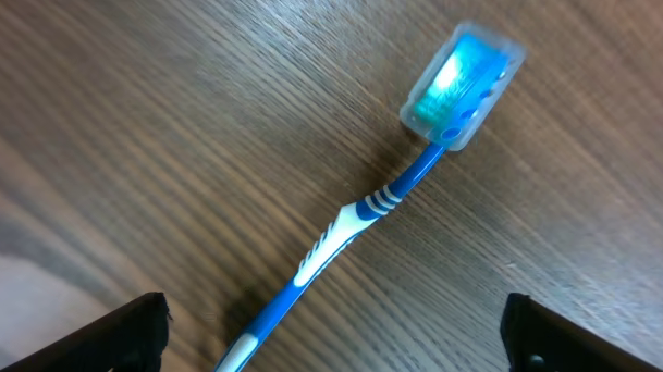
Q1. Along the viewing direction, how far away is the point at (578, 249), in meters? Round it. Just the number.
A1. 0.13

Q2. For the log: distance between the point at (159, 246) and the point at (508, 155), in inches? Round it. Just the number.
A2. 5

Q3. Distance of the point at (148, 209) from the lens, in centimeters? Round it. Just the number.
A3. 14

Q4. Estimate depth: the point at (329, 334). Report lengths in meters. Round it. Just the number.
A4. 0.15

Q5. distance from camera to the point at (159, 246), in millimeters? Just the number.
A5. 145

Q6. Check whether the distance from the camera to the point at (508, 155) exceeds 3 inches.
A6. Yes

